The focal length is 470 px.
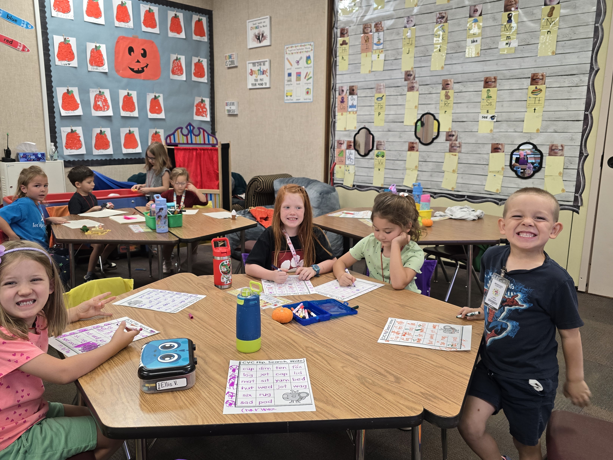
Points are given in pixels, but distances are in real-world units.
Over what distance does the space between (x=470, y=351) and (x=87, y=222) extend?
9.91 ft

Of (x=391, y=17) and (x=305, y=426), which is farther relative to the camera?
(x=391, y=17)

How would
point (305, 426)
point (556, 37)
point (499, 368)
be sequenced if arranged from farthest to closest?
point (556, 37) > point (499, 368) > point (305, 426)

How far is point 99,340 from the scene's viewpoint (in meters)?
1.46

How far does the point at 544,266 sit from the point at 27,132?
17.9 feet

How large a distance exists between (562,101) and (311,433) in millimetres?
3380

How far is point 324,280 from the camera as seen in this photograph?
2.12 m

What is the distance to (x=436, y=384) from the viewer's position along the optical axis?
1.24 metres

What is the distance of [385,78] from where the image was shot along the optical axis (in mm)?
4998

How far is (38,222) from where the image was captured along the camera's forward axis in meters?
3.43

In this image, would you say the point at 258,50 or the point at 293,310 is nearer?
the point at 293,310

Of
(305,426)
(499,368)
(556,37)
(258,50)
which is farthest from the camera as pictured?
(258,50)

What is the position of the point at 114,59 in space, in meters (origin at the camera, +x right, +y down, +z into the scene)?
(-2.35, -2.09, 5.75)

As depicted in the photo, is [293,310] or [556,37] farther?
[556,37]

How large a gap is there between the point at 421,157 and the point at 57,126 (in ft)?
13.5

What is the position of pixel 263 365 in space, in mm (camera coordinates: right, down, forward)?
(-122, 381, 1326)

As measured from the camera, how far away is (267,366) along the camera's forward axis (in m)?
1.32

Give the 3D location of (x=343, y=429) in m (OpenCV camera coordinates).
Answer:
(0.09, 0.46, 1.09)

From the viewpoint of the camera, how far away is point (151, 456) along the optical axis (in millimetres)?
2009

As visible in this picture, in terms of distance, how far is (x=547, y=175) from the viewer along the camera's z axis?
408 cm

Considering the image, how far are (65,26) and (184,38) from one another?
5.14 feet

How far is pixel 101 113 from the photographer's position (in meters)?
5.74

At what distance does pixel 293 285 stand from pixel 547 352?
100 centimetres
